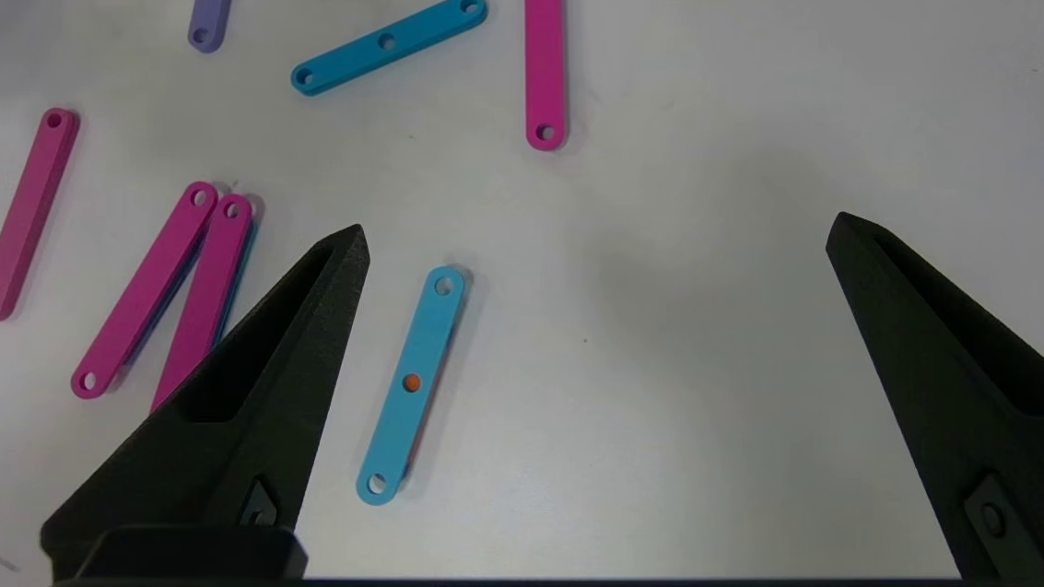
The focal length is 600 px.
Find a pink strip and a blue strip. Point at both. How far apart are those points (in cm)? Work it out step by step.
Pink strip: at (38, 184), depth: about 34.4 cm
Blue strip: at (456, 14), depth: about 33.1 cm
Offset across the image: about 26.1 cm
Depth offset = 34.4 - 33.1 = 1.3 cm
Straight-line distance = sqrt(offset across the image^2 + depth offset^2) = sqrt(26.1^2 + 1.3^2) = 26.1 cm
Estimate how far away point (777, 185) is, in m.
0.304
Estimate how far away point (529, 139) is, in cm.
30.9
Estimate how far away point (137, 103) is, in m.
0.355
